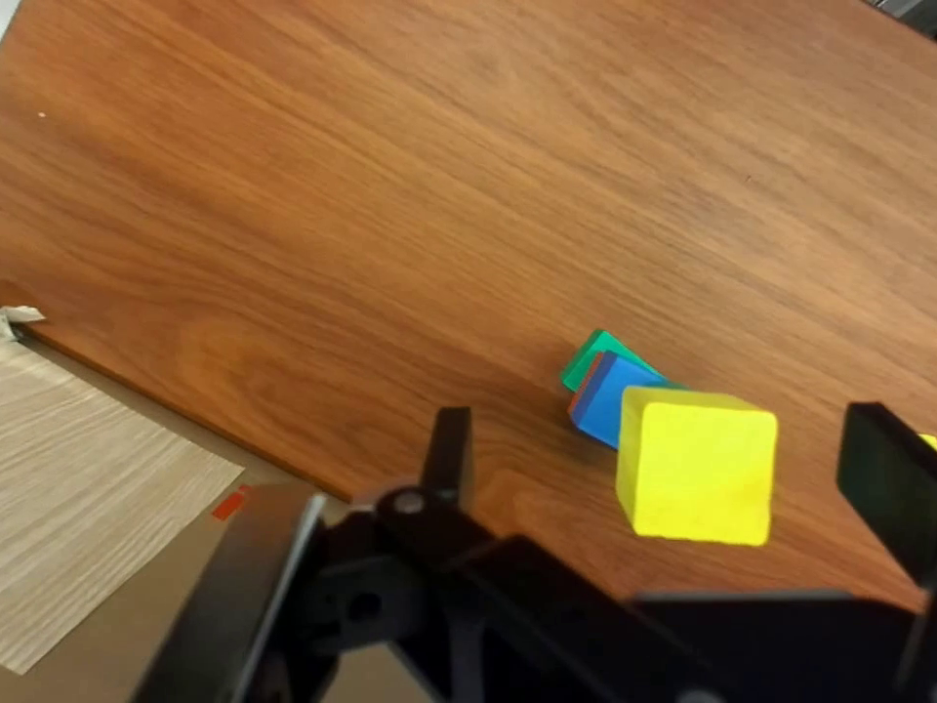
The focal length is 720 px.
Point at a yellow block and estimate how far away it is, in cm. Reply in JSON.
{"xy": [694, 479], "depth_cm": 15.8}
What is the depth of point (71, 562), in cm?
26.8
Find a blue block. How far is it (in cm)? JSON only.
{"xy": [594, 421], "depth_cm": 24.6}
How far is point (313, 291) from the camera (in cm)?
36.2
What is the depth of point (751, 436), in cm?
15.6
